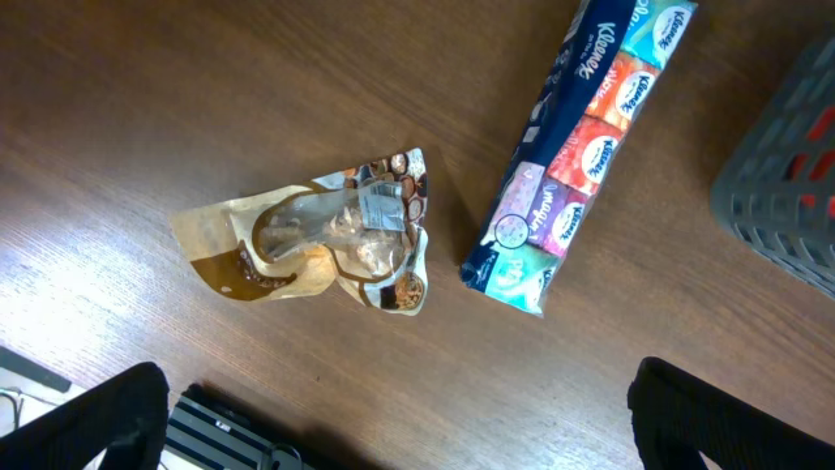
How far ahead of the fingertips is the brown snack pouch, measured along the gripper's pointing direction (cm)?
25.2
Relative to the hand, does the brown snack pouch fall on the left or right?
left
